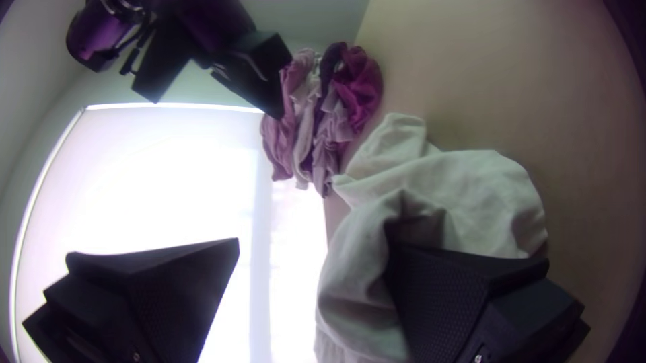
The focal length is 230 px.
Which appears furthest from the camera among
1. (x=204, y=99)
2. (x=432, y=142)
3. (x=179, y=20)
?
(x=204, y=99)

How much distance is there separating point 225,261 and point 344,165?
0.393 m

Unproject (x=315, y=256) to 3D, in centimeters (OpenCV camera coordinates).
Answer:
(2.5, 20.3, 64.7)

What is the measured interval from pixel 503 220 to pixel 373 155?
12.6 cm

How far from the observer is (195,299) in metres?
0.068

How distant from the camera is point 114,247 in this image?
0.523 metres

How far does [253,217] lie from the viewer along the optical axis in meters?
0.700

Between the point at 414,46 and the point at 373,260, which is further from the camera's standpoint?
the point at 414,46

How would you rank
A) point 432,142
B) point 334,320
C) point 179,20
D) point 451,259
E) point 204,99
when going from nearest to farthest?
point 451,259
point 334,320
point 179,20
point 432,142
point 204,99

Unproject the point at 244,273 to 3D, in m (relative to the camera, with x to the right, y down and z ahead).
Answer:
(-0.173, 0.243, 0.600)

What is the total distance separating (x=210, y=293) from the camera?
3.07 inches

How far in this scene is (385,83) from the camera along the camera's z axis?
308 mm

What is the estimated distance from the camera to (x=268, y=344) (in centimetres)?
50.5

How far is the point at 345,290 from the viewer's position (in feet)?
0.304

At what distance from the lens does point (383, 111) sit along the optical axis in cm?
31.3

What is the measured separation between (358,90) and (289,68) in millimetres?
126

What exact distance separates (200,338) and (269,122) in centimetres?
45.8

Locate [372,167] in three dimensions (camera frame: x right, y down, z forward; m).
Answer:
(0.058, -0.017, 0.200)

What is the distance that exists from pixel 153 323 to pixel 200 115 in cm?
96.6

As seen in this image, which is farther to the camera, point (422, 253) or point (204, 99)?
point (204, 99)

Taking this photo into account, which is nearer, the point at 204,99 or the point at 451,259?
the point at 451,259

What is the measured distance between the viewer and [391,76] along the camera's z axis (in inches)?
11.39

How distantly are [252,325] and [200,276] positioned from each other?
57.4cm
